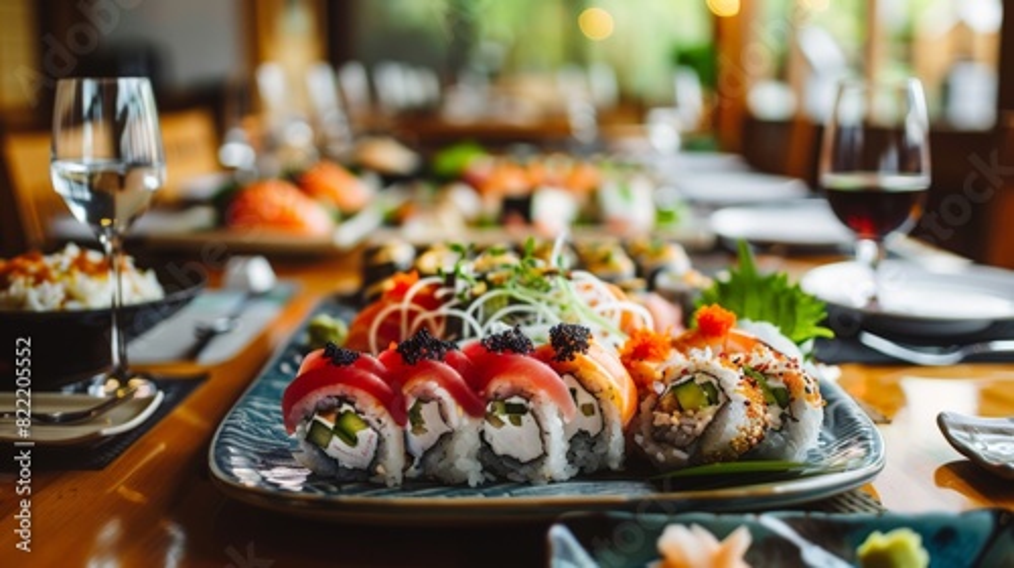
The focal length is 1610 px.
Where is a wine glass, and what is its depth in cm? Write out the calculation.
Position in the image: (108, 179)
Opposite edges: (104, 78), (116, 390)
Size in pixels = √((116 − 104)² + (390 − 78)²) = 312 px
Actual size ≈ 16.4 cm
Distance from the camera = focal length × actual size / size in pixels = 1610 × 16.4 / 312 = 84.6 cm
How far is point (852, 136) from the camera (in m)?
1.02
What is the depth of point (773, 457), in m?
0.73
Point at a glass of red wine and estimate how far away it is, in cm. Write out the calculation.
Position in the image: (877, 165)
Opposite edges: (868, 307), (881, 82)
Size in pixels = √((881 − 868)² + (307 − 82)²) = 225 px
Actual size ≈ 14.2 cm
Distance from the camera = focal length × actual size / size in pixels = 1610 × 14.2 / 225 = 101.6 cm
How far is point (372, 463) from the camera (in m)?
0.71
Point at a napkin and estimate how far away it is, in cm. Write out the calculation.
Position in the image: (207, 311)
Opposite edges: (128, 356), (295, 291)
Size in pixels = √((295 − 128)² + (356 − 291)²) = 179 px
Actual size ≈ 11.4 cm
Distance from the camera = focal length × actual size / size in pixels = 1610 × 11.4 / 179 = 102.5 cm
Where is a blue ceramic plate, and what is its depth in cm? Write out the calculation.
Position in the image: (301, 491)
Opposite edges: (209, 461), (866, 479)
Size in pixels = √((866 − 209)² + (479 − 461)²) = 657 px
Actual size ≈ 28.5 cm
Distance from the camera = focal length × actual size / size in pixels = 1610 × 28.5 / 657 = 69.8 cm
